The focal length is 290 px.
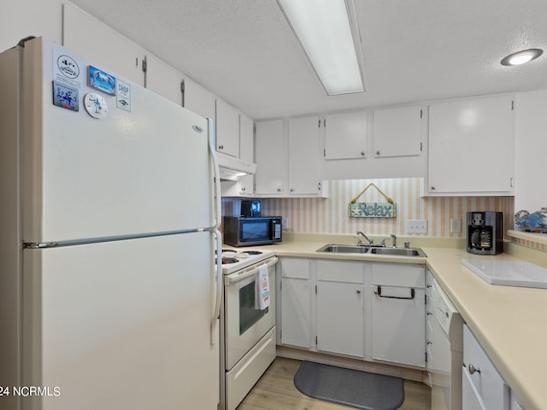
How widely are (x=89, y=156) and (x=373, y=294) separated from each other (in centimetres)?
198

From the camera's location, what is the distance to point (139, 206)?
39.7 inches

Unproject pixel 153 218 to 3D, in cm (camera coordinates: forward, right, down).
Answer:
(106, -43, 5)

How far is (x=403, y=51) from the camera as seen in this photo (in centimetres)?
161

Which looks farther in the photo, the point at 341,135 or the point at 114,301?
the point at 341,135

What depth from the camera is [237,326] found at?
6.00ft

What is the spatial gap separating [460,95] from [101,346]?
105 inches

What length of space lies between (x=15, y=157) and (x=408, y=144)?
244 centimetres

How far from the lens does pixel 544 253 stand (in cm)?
167

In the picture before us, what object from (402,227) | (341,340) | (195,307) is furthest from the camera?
(402,227)

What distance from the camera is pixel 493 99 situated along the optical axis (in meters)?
2.17

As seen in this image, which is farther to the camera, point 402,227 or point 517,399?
point 402,227

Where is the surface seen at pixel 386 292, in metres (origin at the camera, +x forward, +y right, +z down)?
(2.11, 0.83, 0.64)

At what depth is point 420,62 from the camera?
5.72ft

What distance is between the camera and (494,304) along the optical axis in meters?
1.06

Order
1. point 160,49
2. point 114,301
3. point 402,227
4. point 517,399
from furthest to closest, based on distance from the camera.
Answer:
point 402,227
point 160,49
point 114,301
point 517,399

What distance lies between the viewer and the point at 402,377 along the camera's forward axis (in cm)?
211

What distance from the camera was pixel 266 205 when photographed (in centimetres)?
320

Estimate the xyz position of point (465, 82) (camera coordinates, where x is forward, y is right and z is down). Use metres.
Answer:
(1.99, 1.33, -0.85)

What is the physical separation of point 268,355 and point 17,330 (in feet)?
5.96

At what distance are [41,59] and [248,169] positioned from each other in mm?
1756

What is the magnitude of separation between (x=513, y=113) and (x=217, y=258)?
7.73ft

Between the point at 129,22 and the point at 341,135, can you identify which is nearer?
the point at 129,22
